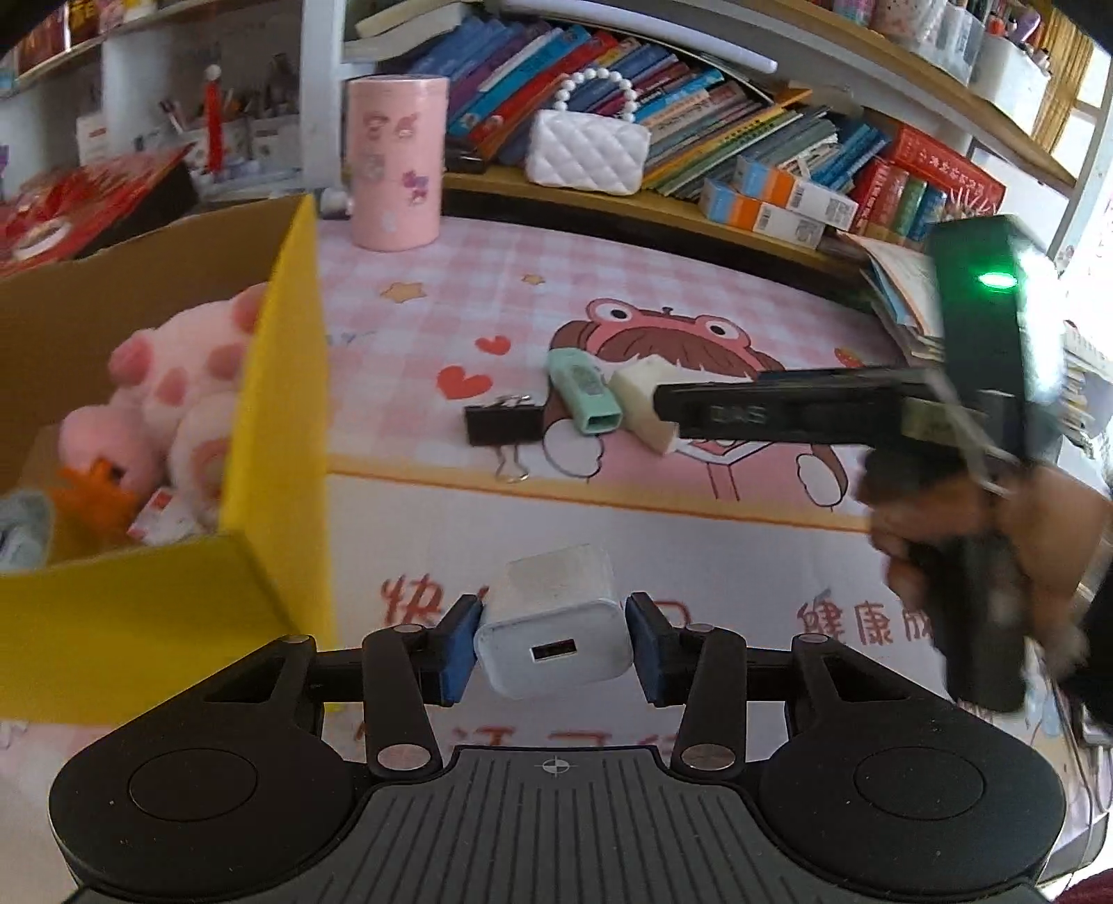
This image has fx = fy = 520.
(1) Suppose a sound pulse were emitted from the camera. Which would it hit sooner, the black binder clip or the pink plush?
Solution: The pink plush.
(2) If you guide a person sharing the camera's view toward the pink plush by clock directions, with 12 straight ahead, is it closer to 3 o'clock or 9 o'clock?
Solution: 9 o'clock.
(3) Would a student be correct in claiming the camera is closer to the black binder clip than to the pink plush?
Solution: No.
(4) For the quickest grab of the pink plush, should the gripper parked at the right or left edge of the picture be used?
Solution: Left.
